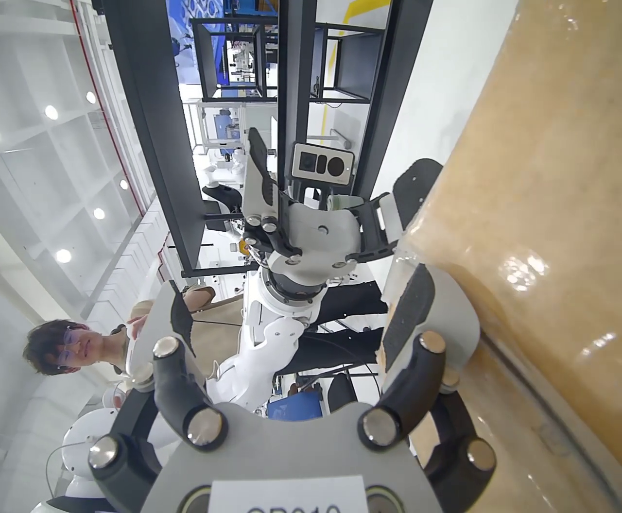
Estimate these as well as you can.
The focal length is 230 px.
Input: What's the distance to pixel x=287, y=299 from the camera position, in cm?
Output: 24.4
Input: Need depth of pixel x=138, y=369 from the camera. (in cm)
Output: 7.2
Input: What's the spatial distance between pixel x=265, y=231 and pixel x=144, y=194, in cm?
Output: 548.3
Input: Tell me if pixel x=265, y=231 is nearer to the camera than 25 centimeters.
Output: yes
